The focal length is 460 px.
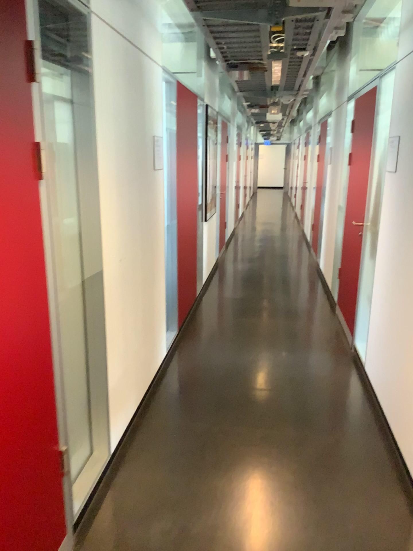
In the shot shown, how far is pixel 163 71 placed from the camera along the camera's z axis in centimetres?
322

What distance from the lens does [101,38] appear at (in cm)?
193

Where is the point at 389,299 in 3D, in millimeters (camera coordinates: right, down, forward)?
(1155, 187, 2875)

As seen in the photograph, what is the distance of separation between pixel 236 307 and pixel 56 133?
10.9 feet

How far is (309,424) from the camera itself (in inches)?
109

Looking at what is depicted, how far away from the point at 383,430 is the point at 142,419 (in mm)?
1445

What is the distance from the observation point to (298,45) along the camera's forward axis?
3258 mm

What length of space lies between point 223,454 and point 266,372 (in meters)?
1.03

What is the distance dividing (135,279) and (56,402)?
1.10m

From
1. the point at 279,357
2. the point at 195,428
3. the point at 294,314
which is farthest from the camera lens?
the point at 294,314

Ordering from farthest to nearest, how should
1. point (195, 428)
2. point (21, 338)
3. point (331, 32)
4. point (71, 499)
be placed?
point (331, 32) > point (195, 428) > point (71, 499) > point (21, 338)

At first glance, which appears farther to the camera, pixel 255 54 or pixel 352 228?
pixel 352 228

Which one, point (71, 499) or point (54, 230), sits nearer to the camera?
point (54, 230)

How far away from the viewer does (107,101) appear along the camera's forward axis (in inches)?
80.0

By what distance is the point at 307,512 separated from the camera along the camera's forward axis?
2.09 metres

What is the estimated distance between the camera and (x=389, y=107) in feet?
10.6

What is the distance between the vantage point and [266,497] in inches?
85.7

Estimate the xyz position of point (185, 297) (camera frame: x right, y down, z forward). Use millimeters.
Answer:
(-193, 258, 4281)

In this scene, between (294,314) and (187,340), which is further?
(294,314)

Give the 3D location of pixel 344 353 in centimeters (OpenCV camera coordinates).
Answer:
(114, 69, 377)

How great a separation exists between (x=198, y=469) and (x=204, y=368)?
3.79ft

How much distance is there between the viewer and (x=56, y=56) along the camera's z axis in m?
1.81

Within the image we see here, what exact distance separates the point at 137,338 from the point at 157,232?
0.75 m
